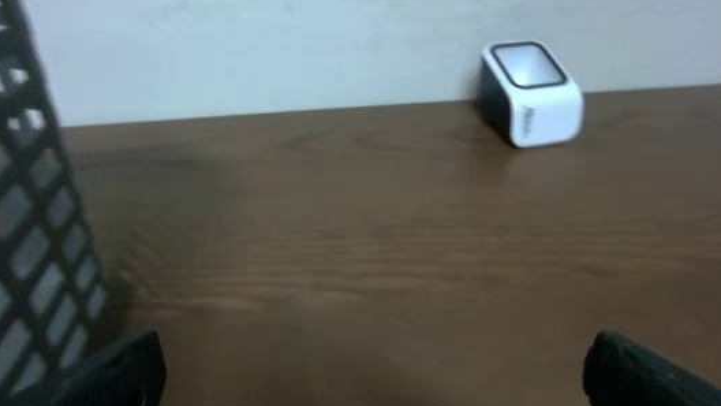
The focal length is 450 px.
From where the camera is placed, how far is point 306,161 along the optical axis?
48.2cm

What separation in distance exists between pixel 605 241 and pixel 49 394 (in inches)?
15.24

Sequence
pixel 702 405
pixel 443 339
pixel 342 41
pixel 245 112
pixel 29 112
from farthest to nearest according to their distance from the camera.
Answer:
pixel 245 112
pixel 342 41
pixel 443 339
pixel 29 112
pixel 702 405

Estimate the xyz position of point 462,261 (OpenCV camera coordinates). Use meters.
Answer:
(0.081, 0.046, 0.350)

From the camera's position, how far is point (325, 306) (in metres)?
0.32

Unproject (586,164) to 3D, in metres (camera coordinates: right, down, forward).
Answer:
(0.240, -0.041, 0.463)

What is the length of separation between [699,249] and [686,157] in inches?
6.46

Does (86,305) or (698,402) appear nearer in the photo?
(698,402)

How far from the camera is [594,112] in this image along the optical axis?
1.861 feet

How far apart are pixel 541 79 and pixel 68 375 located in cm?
50.8

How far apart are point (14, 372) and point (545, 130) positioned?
48.1 cm

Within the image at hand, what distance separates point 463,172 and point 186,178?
288 mm

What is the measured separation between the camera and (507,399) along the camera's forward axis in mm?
255

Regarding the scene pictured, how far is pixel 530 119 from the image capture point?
473 mm

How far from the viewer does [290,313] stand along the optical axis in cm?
31.3

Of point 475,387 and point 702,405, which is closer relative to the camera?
point 702,405

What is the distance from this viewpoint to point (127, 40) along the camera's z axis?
1.758 feet

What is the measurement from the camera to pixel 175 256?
36.5 cm

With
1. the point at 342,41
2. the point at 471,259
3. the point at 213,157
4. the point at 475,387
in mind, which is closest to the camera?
the point at 475,387

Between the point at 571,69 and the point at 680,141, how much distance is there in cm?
17.3

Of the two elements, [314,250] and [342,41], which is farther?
[342,41]

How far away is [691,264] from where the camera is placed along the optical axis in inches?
13.31

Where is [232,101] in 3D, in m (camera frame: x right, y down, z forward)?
(-0.168, -0.133, 0.587)
